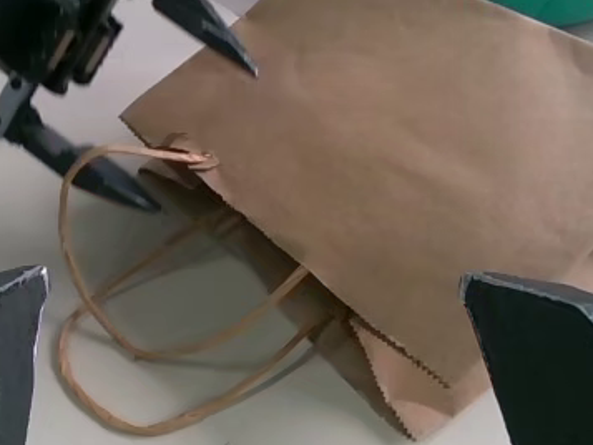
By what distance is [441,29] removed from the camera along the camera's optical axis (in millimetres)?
302

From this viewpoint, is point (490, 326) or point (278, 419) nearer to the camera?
point (490, 326)

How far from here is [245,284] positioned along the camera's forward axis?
0.295m

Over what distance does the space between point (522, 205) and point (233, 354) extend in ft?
0.407

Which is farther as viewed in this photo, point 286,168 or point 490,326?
point 286,168

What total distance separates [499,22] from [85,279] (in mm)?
216

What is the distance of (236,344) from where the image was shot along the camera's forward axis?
0.890 ft

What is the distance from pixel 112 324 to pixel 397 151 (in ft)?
0.454

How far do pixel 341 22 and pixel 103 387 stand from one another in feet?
0.651

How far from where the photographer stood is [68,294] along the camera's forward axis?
0.281 m

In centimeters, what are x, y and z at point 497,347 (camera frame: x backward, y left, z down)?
(-9.9, -2.9, 1.8)

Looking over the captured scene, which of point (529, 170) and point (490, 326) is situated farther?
point (529, 170)

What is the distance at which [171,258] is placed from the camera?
0.988 feet

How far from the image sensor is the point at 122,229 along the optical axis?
31.1cm

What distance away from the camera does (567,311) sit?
85 millimetres

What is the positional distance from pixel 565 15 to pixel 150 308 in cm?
35.8

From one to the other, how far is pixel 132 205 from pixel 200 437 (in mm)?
103

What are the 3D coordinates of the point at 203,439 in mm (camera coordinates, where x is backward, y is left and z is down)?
(-240, 35, 80)

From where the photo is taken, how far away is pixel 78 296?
0.280 meters

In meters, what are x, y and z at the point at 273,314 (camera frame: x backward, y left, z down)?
(-0.283, 0.011, 0.040)

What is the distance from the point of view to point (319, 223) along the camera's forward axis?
26.3cm
